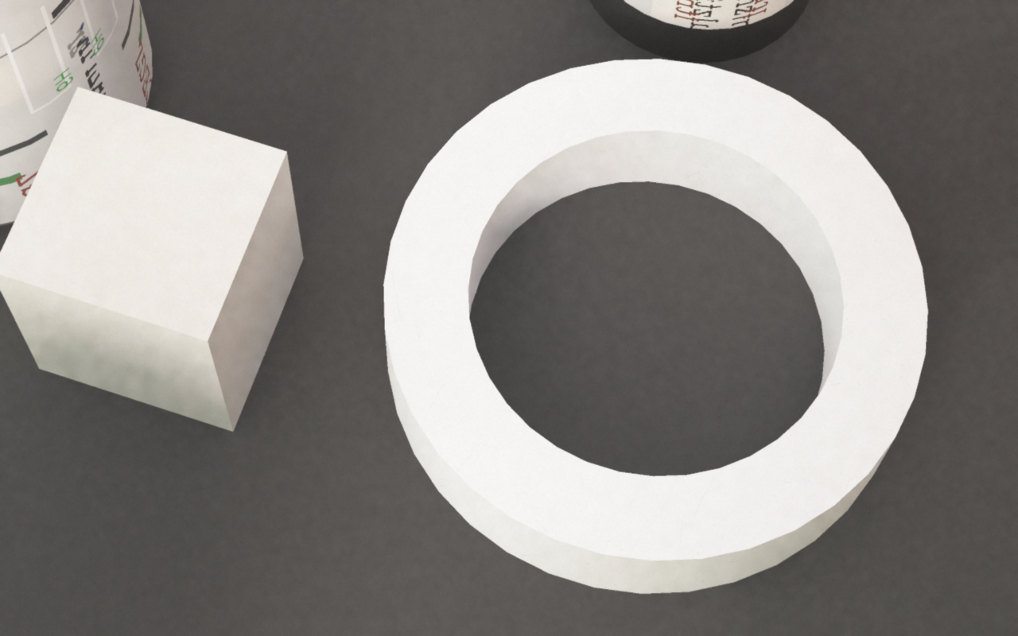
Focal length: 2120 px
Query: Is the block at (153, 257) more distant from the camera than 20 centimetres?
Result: Yes.
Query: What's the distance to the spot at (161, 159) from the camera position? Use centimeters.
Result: 41
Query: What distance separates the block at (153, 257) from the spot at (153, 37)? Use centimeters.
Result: 9
